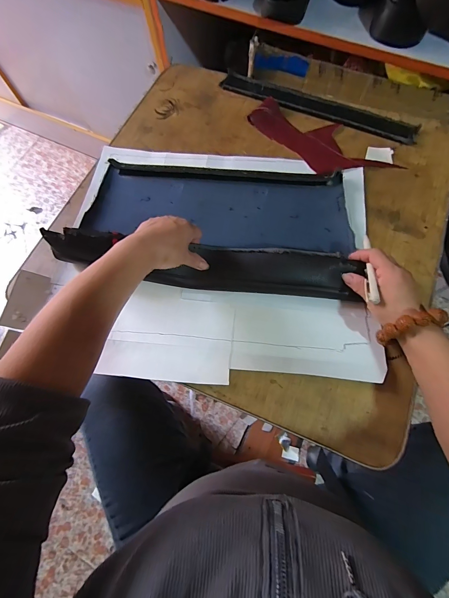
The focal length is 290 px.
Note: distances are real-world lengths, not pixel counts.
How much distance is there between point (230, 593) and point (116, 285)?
0.248 m

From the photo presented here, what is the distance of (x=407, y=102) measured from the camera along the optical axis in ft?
1.755

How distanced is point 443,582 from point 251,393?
0.321 meters

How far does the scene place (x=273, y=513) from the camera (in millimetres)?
225

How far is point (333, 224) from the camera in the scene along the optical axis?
454 mm

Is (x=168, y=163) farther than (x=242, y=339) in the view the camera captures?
Yes

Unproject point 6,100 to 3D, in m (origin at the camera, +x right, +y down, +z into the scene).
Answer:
(-0.870, -0.794, 1.160)

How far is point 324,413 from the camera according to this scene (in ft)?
1.195

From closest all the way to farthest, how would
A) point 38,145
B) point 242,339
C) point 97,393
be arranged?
point 242,339, point 97,393, point 38,145

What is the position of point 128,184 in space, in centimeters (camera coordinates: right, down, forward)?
(-16.5, -19.7, 50.1)

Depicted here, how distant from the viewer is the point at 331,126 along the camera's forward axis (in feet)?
1.775

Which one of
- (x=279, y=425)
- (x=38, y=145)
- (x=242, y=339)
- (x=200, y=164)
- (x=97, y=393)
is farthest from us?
(x=38, y=145)

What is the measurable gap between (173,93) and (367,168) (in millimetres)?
410

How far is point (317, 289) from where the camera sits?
417mm

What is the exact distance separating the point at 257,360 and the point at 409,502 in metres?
0.294

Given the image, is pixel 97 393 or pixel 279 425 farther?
pixel 97 393

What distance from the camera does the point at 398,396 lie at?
36.7 centimetres

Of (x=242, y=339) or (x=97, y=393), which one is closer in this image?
(x=242, y=339)

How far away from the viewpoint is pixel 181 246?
362 millimetres

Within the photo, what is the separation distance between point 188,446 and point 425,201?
555 millimetres

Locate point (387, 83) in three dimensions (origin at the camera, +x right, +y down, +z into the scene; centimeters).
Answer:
(29.5, -39.2, 52.7)

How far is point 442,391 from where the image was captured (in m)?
0.303

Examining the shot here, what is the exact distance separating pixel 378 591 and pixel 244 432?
70.7cm
